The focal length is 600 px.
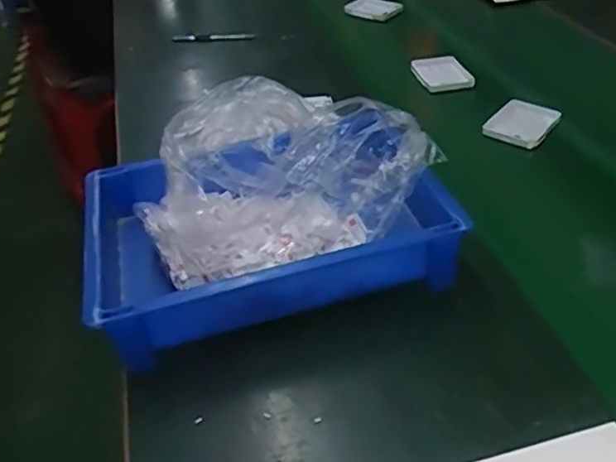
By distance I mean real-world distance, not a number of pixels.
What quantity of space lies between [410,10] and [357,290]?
1.013 meters

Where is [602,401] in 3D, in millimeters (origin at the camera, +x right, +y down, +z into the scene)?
(207, 120, 413)

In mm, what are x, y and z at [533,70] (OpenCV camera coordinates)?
(432, -307, 1127)

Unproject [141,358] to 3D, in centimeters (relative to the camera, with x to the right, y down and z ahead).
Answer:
(-13.1, 10.0, 47.4)

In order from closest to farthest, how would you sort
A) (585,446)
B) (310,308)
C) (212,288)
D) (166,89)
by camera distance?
1. (585,446)
2. (212,288)
3. (310,308)
4. (166,89)

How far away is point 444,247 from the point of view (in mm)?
480

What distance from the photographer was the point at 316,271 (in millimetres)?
462

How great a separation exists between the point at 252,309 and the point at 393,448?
150 mm

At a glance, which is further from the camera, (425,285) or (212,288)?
(425,285)

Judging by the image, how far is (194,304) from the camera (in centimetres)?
44.6

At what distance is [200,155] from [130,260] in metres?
0.134

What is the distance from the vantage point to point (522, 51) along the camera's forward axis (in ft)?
3.609

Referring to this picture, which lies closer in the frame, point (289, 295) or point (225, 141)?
point (289, 295)

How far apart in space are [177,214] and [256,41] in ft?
1.773

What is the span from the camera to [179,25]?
1236 mm

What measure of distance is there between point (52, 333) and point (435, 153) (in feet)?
4.531

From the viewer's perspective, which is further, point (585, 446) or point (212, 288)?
point (212, 288)

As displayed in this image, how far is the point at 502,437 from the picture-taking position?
406 millimetres

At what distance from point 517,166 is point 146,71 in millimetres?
564

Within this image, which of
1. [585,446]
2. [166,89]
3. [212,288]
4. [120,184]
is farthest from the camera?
[166,89]

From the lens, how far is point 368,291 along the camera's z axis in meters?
0.502

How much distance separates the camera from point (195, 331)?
475 millimetres

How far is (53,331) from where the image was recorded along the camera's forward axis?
62.70 inches
